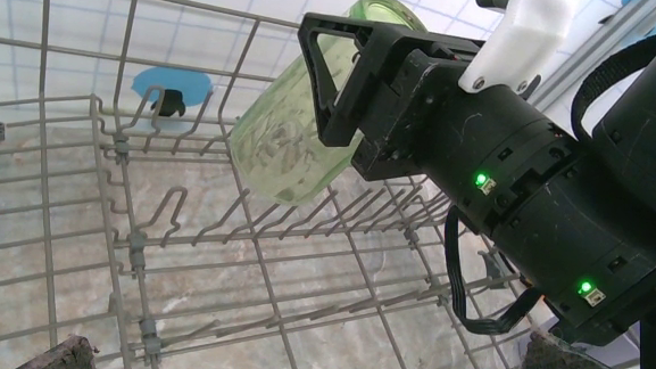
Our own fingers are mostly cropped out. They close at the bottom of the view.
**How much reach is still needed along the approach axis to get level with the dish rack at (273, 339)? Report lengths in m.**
0.235 m

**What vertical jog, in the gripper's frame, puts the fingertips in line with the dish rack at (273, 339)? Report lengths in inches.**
8.8 in down

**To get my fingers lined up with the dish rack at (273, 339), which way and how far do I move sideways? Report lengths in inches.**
1.2 in left

